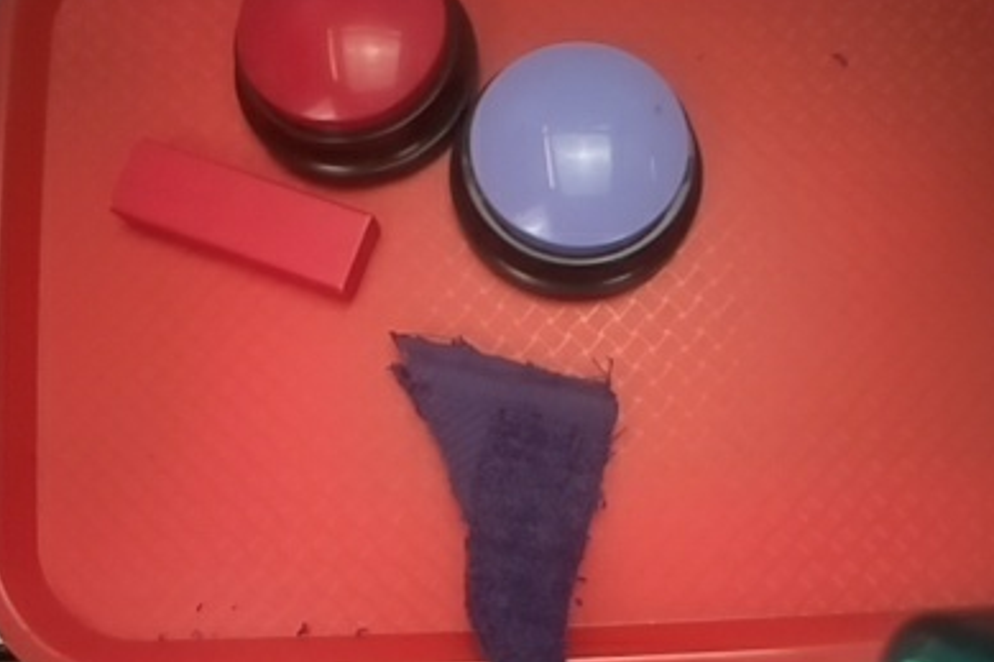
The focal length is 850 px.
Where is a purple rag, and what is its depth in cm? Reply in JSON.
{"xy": [514, 489], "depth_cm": 27.9}
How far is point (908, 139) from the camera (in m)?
0.310
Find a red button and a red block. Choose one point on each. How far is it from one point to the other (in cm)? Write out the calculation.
Red button: at (351, 39), depth ≈ 27.4 cm
Red block: at (241, 221), depth ≈ 28.9 cm
Gap in the image plane ≈ 7.0 cm
Depth gap = 28.9 - 27.4 = 1.5 cm
Straight-line distance = √(gap in the image plane² + depth gap²) = √(7.0² + 1.5²) = 7.2 cm
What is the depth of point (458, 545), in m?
0.292
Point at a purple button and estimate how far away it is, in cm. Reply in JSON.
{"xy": [581, 154], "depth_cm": 27.0}
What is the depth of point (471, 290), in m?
0.300
